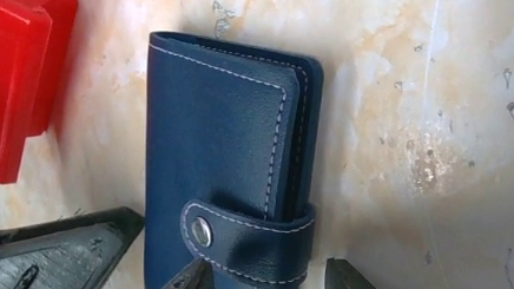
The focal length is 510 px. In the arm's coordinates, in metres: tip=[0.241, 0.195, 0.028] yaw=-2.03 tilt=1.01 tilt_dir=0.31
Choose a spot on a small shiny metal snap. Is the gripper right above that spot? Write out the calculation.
Small shiny metal snap: pixel (199, 227)
Spot straight below the gripper: (272, 268)
Offset right in the image ≈ -0.025 m
Offset up in the image ≈ 0.009 m
Image right, in the arm's axes = (cos(yaw), sin(yaw)) = (cos(-2.03), sin(-2.03)) = (-0.443, -0.896)
Image up, in the arm's axes = (-sin(yaw), cos(yaw)) = (0.896, -0.443)
Move = offset right · image right + offset up · image up = -0.025 · (-0.443, -0.896) + 0.009 · (0.896, -0.443) = (0.019, 0.018) m
Target = tip + move = (0.241, 0.195) + (0.019, 0.018) = (0.260, 0.213) m
Distance to move = √(0.019² + 0.018²) = 0.026 m
Lined up (within 0.02 m)? 0.026 ≥ 0.02, so no
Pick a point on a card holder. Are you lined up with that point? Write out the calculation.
Card holder: pixel (231, 91)
Spot straight below the gripper: (272, 268)
Offset right in the image ≈ -0.015 m
Offset up in the image ≈ 0.051 m
Image right, in the arm's axes = (cos(yaw), sin(yaw)) = (cos(-2.03), sin(-2.03)) = (-0.443, -0.896)
Image up, in the arm's axes = (-sin(yaw), cos(yaw)) = (0.896, -0.443)
Move = offset right · image right + offset up · image up = -0.015 · (-0.443, -0.896) + 0.051 · (0.896, -0.443) = (0.052, -0.009) m
Target = tip + move = (0.241, 0.195) + (0.052, -0.009) = (0.293, 0.186) m
Distance to move = √(0.052² + (-0.009)²) = 0.053 m
Lined up (within 0.02 m)? 0.053 ≥ 0.02, so no
